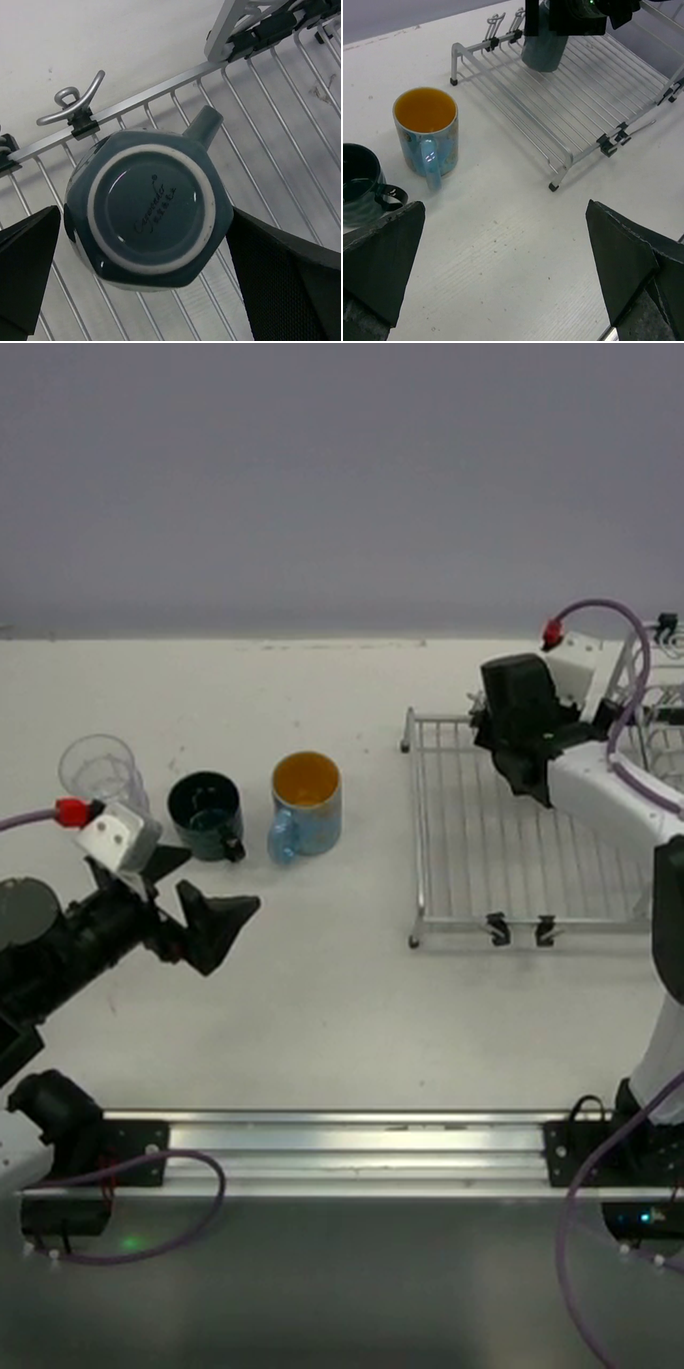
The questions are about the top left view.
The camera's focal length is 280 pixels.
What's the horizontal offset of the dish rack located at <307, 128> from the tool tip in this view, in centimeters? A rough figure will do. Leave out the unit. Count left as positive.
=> -17
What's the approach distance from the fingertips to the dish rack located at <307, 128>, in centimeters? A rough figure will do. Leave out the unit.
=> 13
